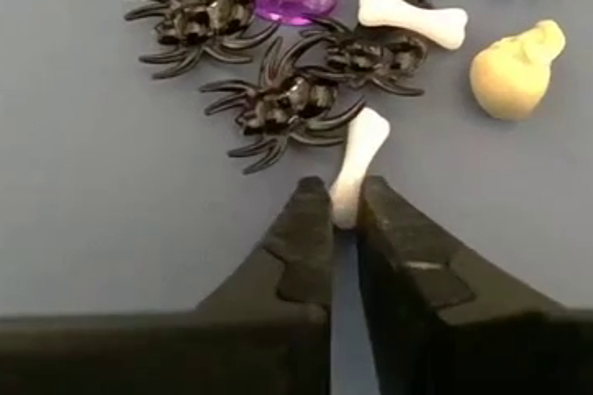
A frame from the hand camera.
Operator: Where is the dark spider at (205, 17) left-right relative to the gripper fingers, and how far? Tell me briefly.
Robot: 2.9 cm to the left or so.
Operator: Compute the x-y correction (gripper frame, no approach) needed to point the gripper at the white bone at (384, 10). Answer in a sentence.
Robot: The gripper should go 0.9 cm to the right and 3.8 cm up.
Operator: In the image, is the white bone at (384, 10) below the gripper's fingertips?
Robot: No.
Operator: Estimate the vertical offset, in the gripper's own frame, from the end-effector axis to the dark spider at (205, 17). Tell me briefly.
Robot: 3.7 cm up in the tool frame.
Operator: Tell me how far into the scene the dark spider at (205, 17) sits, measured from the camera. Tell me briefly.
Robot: Looks like 11.5 cm.
